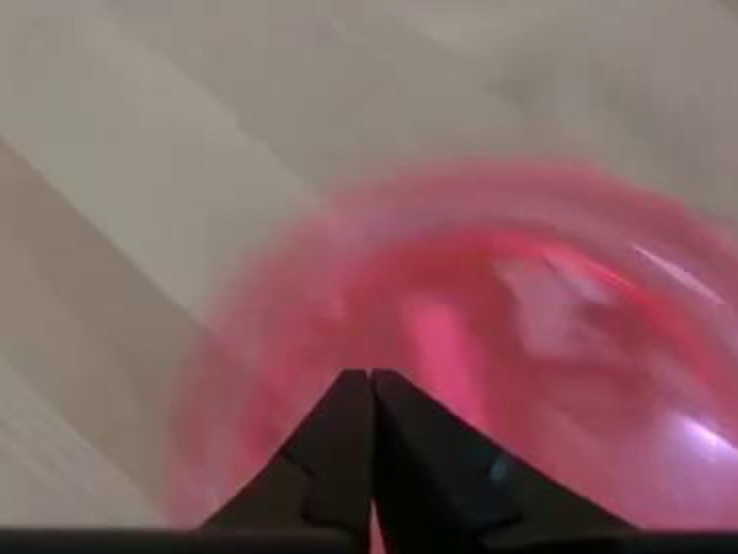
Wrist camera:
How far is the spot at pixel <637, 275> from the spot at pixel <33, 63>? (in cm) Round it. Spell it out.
seventeen centimetres
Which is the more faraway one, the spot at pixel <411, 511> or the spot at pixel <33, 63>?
the spot at pixel <33, 63>
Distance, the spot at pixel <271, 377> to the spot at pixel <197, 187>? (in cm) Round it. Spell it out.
five centimetres
